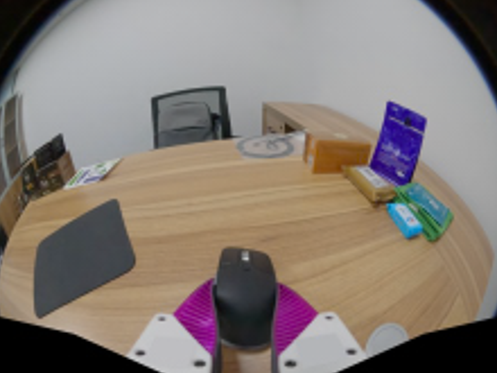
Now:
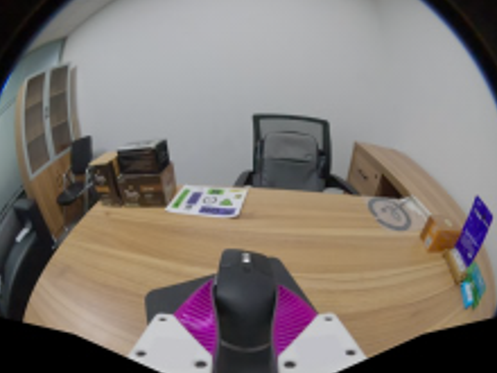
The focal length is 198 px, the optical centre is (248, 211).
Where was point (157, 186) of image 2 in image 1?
[56, 171]
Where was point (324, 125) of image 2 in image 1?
[220, 91]
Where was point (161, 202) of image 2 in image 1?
[61, 183]
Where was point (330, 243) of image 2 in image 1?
[172, 178]
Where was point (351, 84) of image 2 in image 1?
[260, 52]
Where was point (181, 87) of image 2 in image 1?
[102, 89]
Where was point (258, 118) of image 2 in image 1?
[156, 99]
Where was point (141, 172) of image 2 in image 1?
[47, 163]
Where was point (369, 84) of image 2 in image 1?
[280, 48]
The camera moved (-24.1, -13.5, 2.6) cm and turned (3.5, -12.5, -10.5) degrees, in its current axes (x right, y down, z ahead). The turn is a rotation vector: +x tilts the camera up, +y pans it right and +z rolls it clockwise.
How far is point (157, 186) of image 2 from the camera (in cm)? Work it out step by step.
In image 1: (56, 171)
Lens distortion: too large to triangulate
Depth: about 46.9 cm
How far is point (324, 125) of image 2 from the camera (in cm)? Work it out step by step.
In image 1: (220, 91)
Lens distortion: too large to triangulate
Depth: about 95.8 cm
